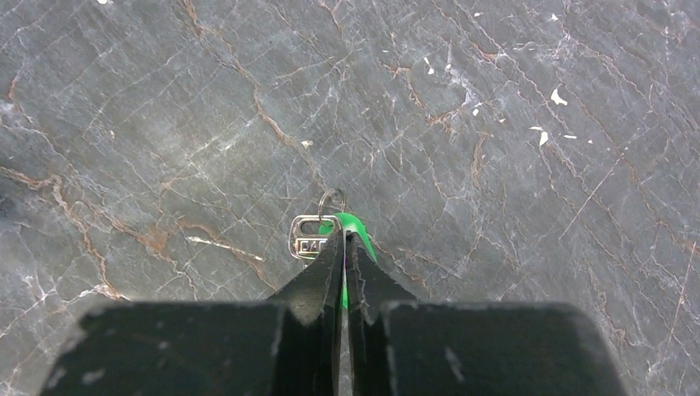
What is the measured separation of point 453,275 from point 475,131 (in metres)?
0.074

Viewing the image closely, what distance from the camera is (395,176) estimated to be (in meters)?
0.174

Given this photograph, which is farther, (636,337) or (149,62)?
(636,337)

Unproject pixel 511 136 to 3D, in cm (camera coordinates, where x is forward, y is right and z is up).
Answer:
(18.8, 8.6, 3.3)

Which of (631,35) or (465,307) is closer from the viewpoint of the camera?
(465,307)

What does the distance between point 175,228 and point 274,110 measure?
68mm

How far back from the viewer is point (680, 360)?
0.202 m

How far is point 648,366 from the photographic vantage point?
19.7 centimetres

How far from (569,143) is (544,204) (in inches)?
1.48

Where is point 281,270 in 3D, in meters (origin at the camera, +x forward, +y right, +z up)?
(0.160, -0.030, -0.032)

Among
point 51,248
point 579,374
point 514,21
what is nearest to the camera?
point 579,374

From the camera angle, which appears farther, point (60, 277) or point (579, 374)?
point (60, 277)

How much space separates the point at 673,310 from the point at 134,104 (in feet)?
0.991

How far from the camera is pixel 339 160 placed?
0.553 feet

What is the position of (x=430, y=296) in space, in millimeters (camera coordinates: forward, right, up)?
(174, 40, -47)

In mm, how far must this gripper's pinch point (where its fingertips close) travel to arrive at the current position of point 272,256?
35

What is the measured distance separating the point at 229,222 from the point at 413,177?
8.9 cm

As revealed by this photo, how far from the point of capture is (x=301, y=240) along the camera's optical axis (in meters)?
0.161

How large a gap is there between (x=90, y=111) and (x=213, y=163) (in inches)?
2.11

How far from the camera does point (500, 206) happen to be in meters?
0.184

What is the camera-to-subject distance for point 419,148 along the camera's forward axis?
17.7cm

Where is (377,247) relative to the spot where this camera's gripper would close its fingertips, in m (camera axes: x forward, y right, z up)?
(0.020, 0.016, -0.006)

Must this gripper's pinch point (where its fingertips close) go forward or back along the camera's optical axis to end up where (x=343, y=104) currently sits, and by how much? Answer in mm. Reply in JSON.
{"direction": "forward", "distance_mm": 21}

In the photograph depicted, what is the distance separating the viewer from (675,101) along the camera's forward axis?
21.3 cm

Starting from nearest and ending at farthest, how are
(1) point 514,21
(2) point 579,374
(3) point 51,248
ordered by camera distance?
1. (2) point 579,374
2. (3) point 51,248
3. (1) point 514,21

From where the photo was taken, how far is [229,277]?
15.5cm

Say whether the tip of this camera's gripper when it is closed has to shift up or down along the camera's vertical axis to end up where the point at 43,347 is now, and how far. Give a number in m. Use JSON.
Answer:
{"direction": "down", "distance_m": 0.042}
